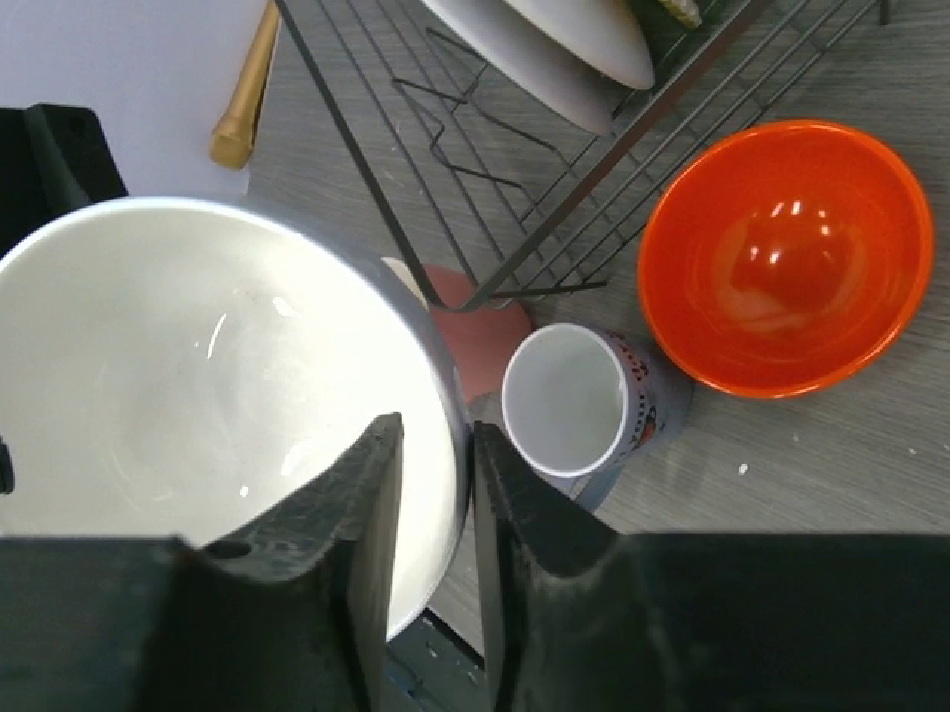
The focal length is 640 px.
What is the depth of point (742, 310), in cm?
29.0
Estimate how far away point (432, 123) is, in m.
0.490
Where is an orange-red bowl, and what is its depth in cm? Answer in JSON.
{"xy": [790, 236], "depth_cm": 27.8}
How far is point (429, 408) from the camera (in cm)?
14.6
